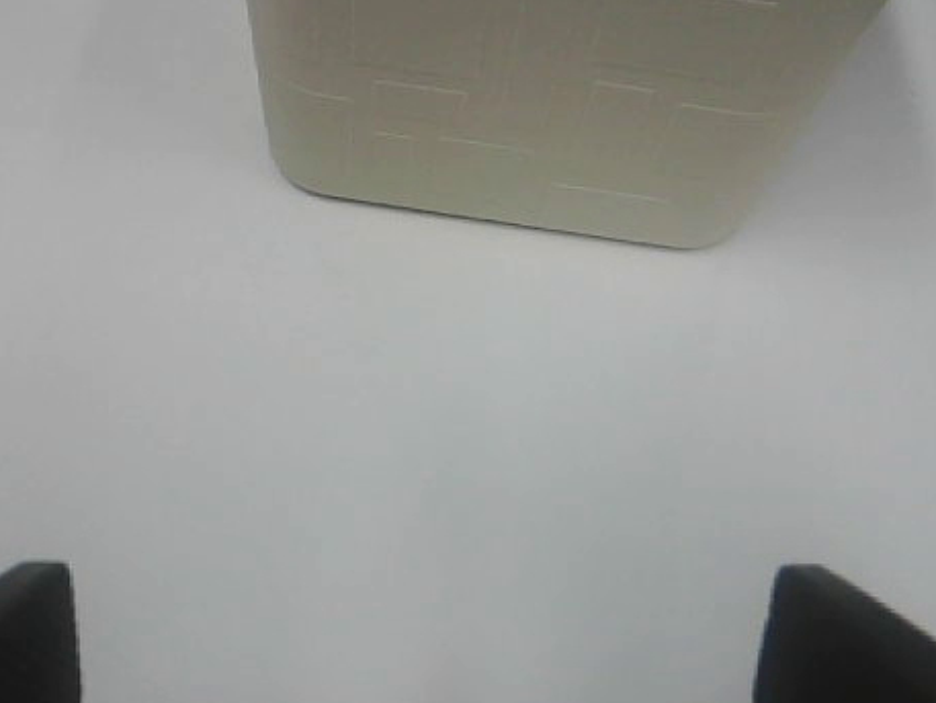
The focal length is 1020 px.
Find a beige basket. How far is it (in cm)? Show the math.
Location: (564, 58)
Endpoints: (259, 81), (828, 81)
Size in the image = 828 - 259 = 569 px
Actual size ≈ 21.3 cm
Depth = focal length · actual size / size in the image = 1020 · 21.3 / 569 = 38.2 cm
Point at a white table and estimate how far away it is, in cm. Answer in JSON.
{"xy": [379, 488], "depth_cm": 38.8}
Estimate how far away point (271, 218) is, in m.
0.46
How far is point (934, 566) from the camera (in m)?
0.39
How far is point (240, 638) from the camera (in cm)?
35.4
